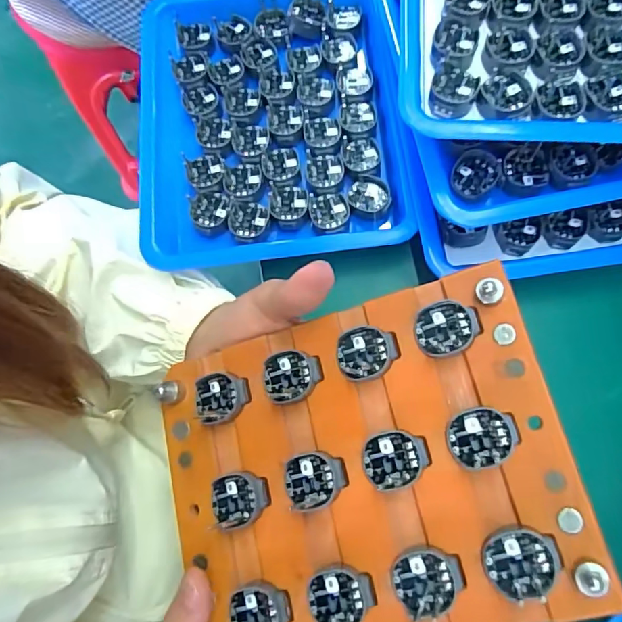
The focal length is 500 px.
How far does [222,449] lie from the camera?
0.27 m

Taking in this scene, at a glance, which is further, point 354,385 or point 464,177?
point 464,177

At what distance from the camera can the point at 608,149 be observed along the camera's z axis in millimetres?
273

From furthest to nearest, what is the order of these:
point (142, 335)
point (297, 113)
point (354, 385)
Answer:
point (297, 113) > point (142, 335) > point (354, 385)

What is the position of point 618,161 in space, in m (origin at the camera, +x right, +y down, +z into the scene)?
(0.179, -0.087, 0.273)

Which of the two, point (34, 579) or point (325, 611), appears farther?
point (34, 579)

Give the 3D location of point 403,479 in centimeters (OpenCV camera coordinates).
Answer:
(4.2, 7.6, 22.5)

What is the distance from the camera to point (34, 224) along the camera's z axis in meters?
0.36

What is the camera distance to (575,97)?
252 millimetres

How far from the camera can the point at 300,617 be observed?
0.763 ft

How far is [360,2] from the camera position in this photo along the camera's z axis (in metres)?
0.35

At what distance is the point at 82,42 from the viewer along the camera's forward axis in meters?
0.74

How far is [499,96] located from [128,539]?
0.36 m

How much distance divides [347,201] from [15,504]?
24.1cm

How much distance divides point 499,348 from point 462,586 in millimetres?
102

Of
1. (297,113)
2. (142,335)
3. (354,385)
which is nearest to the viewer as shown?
(354,385)

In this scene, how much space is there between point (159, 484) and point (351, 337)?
0.21 meters

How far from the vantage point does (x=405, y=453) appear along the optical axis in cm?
22.7

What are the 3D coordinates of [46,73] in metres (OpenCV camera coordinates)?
(-0.622, -0.565, 1.217)

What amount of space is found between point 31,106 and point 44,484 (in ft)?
4.05

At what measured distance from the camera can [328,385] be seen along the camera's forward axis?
24.9cm

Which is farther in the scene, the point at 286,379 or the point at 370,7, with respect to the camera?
the point at 370,7

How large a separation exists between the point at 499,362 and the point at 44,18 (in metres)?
0.82
